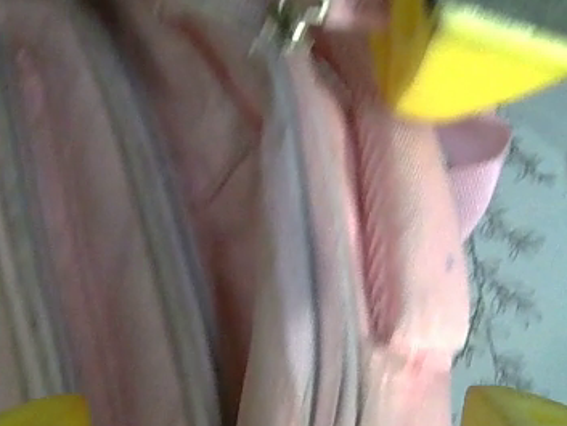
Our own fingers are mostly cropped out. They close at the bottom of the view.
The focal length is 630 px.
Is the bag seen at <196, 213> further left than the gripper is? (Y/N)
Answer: Y
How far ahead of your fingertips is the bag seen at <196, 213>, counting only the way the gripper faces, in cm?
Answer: 7.2 cm
